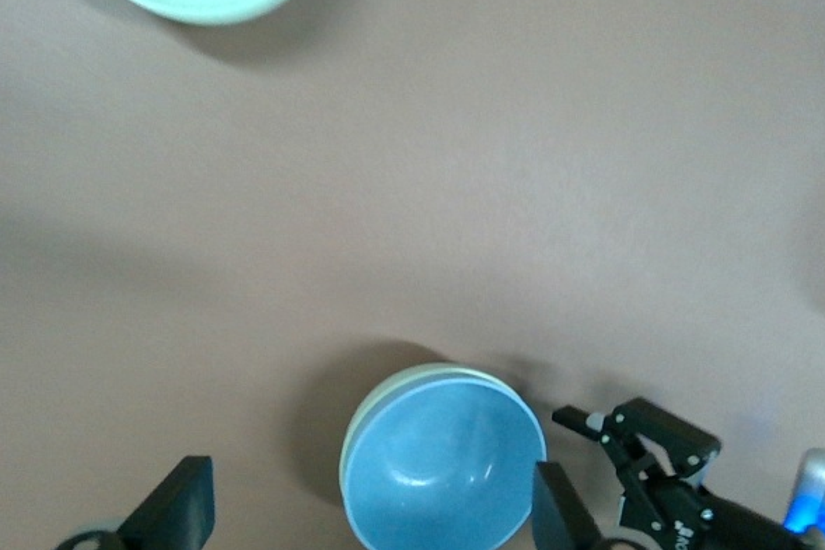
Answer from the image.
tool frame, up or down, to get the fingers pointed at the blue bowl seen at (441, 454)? Down.
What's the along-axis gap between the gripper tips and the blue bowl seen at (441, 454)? About 8.5 inches.
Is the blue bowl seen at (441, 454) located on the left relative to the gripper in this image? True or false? False.
